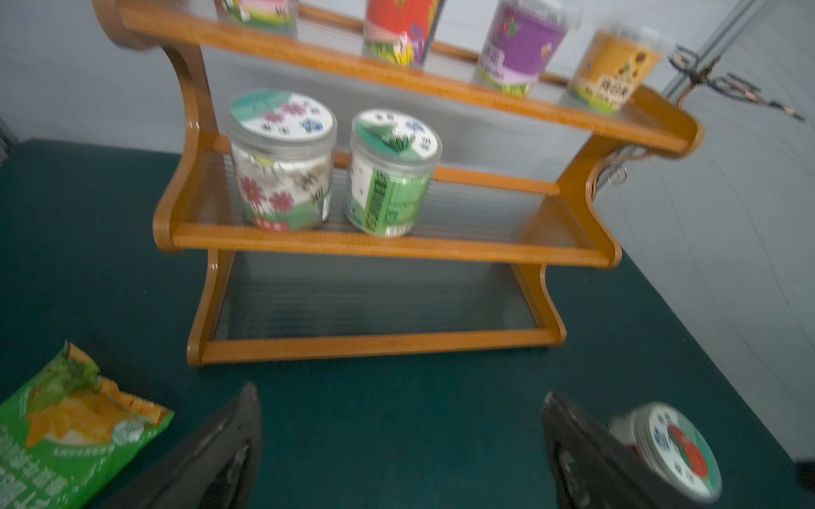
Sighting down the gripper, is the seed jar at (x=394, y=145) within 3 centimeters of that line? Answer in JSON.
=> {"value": false}
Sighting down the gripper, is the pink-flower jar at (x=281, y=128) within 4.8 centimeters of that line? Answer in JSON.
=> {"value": false}
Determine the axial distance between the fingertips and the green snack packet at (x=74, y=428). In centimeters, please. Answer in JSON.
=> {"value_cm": 8.1}
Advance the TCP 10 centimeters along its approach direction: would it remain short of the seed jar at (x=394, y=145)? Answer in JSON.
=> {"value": true}
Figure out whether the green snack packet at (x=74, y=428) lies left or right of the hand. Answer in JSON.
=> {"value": "left"}
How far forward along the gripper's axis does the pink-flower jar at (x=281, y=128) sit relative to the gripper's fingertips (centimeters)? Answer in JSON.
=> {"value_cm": 16.2}
